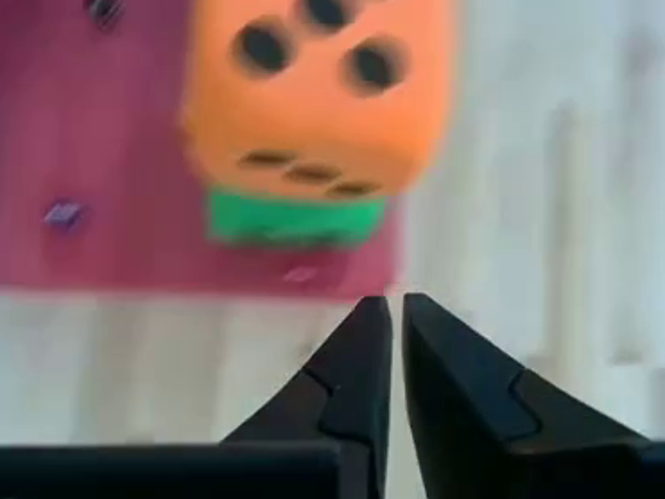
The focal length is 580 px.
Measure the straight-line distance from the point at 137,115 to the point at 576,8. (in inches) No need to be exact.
11

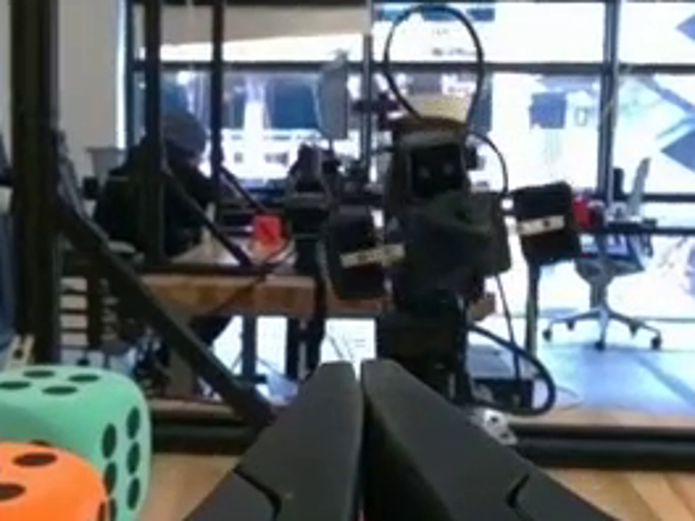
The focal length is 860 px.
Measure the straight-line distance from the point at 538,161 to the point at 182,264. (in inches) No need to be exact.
129

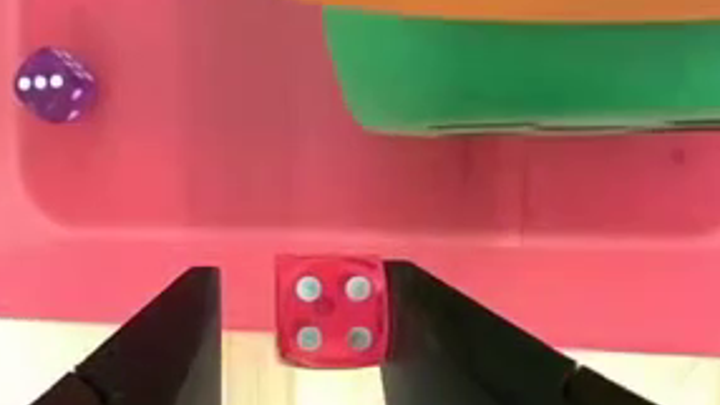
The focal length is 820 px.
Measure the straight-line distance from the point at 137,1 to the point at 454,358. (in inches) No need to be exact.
5

